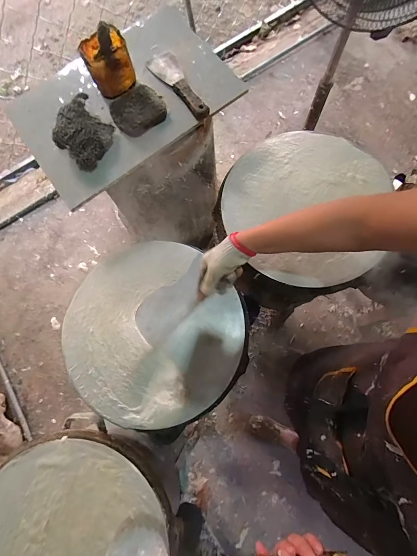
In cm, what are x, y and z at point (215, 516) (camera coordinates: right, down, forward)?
(3.1, 103.4, 127.9)

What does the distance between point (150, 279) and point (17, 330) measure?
3.992 feet

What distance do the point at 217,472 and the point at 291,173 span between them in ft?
4.162

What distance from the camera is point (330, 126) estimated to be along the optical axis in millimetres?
1810

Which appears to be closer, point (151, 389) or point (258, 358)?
point (151, 389)

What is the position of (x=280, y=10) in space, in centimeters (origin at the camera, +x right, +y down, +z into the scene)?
(50.1, -186.8, 205.6)

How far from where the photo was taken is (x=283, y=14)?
6.680 feet

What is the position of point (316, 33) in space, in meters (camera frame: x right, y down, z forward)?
(0.712, -1.610, 1.940)

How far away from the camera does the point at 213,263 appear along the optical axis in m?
0.557

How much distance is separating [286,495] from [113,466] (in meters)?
1.059

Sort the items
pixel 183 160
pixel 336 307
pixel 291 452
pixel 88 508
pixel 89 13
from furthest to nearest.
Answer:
pixel 89 13, pixel 336 307, pixel 291 452, pixel 183 160, pixel 88 508

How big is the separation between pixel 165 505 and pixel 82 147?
29.03 inches

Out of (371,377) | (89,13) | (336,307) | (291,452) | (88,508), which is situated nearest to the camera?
(371,377)

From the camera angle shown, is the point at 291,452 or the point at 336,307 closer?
the point at 291,452

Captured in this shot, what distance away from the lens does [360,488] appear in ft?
1.428

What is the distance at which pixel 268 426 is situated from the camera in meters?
1.266

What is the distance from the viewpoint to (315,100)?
115.4 centimetres

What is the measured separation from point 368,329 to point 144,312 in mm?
1232

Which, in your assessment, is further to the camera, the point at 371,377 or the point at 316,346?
the point at 316,346

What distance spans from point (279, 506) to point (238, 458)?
0.256m

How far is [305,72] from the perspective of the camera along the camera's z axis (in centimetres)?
188.2

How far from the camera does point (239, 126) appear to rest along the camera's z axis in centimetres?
173.6

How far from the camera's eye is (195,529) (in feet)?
3.096
